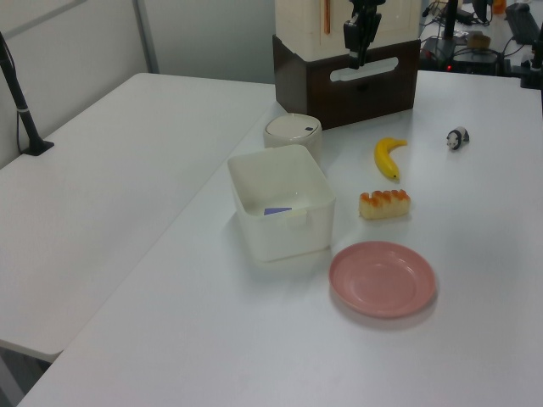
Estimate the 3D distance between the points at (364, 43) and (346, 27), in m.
0.09
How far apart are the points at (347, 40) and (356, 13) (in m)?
0.05
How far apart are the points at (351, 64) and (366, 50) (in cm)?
4.4
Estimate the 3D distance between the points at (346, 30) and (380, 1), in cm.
8.2
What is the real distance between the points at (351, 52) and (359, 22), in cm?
6.7
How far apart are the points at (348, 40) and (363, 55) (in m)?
0.08
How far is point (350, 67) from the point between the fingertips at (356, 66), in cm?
1.8
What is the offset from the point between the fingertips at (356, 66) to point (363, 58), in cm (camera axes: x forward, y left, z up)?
-0.3, -1.4, 1.5
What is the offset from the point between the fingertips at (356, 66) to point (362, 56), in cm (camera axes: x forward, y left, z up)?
-0.5, -1.2, 2.0
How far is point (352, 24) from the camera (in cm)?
98.0
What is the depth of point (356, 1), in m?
0.98
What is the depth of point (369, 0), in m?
0.97
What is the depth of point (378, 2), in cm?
97.5
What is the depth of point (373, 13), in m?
1.03
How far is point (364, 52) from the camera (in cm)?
106.5
